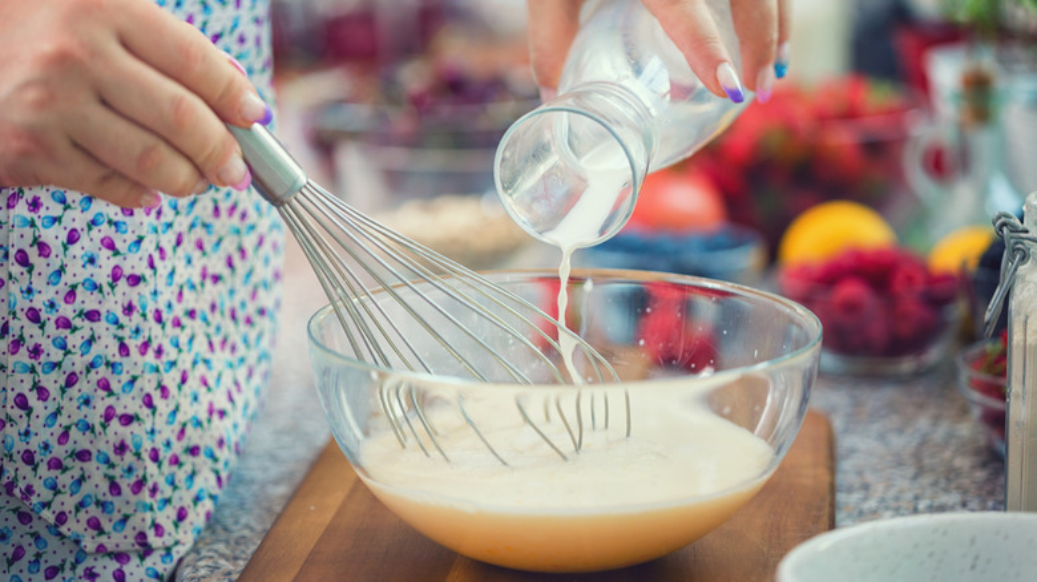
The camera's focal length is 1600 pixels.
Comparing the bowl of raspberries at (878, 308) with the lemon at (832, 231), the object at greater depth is the lemon.
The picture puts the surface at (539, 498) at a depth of 0.655 meters.
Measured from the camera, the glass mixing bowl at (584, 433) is 0.718 meters away.
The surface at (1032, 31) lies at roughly 1.213 meters from the camera.
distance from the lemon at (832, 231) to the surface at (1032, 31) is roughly 0.255 meters
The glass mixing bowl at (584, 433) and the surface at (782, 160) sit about 0.529 meters from each other.
